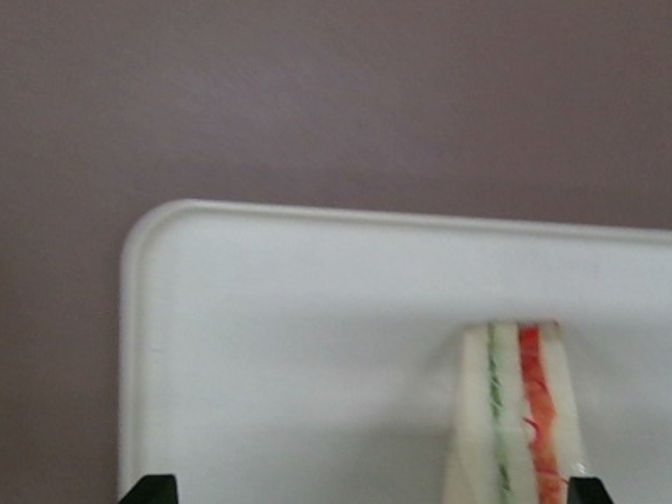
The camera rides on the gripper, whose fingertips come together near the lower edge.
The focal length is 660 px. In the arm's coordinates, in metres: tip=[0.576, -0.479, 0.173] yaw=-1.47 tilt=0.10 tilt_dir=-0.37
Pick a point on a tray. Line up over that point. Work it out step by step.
Tray: pixel (272, 370)
Where the gripper would land: (386, 352)
Gap right in the image ≈ -0.057 m
Gap up in the image ≈ -0.008 m
Image right, in the arm's axes = (cos(yaw), sin(yaw)) = (cos(-1.47), sin(-1.47)) = (0.101, -0.995)
Image up, in the arm's axes = (-sin(yaw), cos(yaw)) = (0.995, 0.101)
Move = gap right · image right + gap up · image up = -0.057 · (0.101, -0.995) + (-0.008) · (0.995, 0.101) = (-0.014, 0.056) m
New position = tip + move = (0.576, -0.479) + (-0.014, 0.056) = (0.562, -0.423) m
Distance to move = √((-0.014)² + 0.056²) = 0.058 m
Lined up before the move (within 0.02 m)? 0.058 ≥ 0.02, so no
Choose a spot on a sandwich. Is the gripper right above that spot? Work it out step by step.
Sandwich: pixel (511, 489)
Where the gripper would land: (386, 352)
Gap right in the image ≈ 0.056 m
Gap up in the image ≈ -0.058 m
Image right, in the arm's axes = (cos(yaw), sin(yaw)) = (cos(-1.47), sin(-1.47)) = (0.101, -0.995)
Image up, in the arm's axes = (-sin(yaw), cos(yaw)) = (0.995, 0.101)
Move = gap right · image right + gap up · image up = 0.056 · (0.101, -0.995) + (-0.058) · (0.995, 0.101) = (-0.052, -0.062) m
New position = tip + move = (0.576, -0.479) + (-0.052, -0.062) = (0.524, -0.541) m
Distance to move = √((-0.052)² + (-0.062)²) = 0.081 m
Lined up (within 0.02 m)? 0.081 ≥ 0.02, so no
